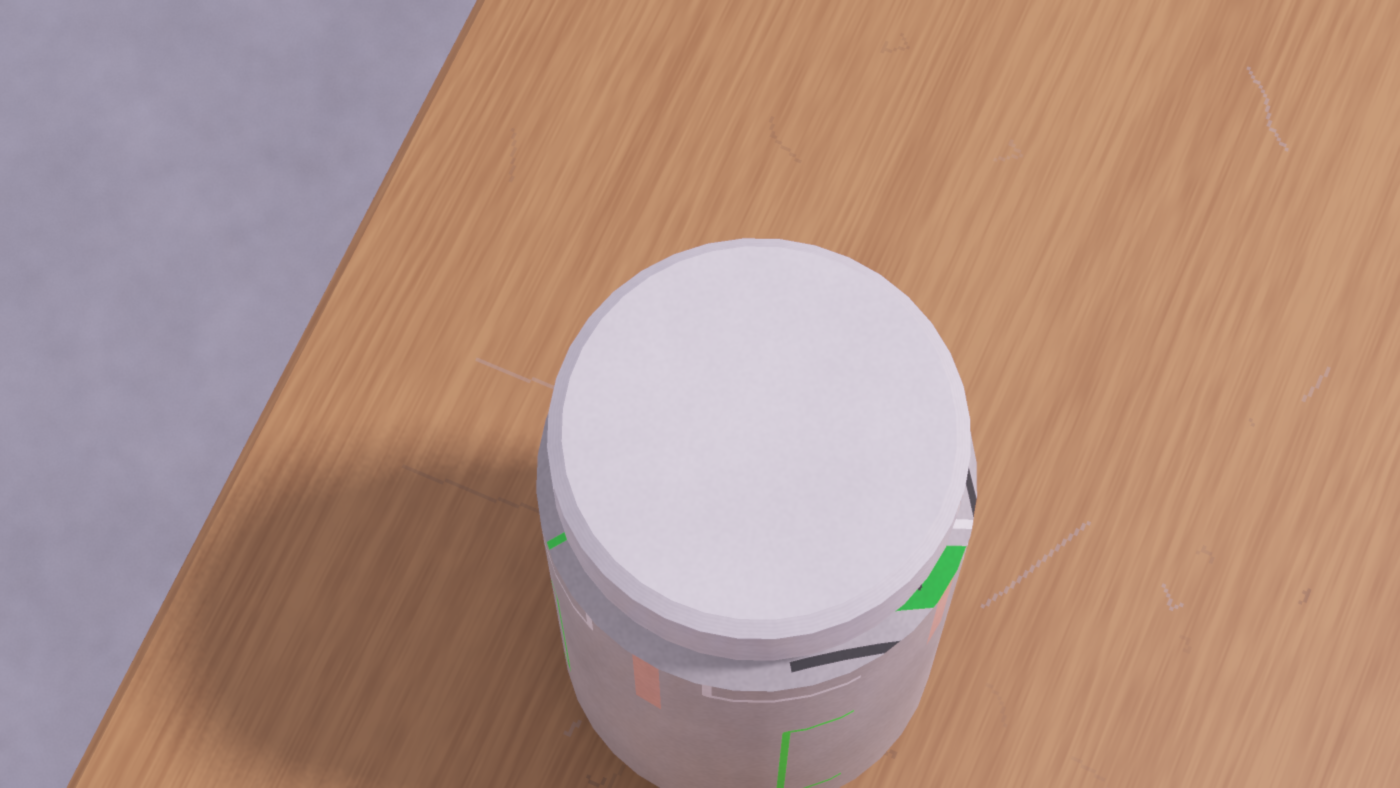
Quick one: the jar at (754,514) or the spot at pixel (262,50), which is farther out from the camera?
The spot at pixel (262,50), it's more distant.
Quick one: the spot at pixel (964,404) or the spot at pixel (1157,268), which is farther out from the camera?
The spot at pixel (1157,268), it's more distant.
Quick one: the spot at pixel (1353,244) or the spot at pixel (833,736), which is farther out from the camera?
The spot at pixel (1353,244), it's more distant.
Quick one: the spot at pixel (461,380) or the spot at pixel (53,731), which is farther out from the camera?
The spot at pixel (53,731), it's more distant.
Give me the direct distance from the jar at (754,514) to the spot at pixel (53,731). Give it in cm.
That's roughly 98cm.
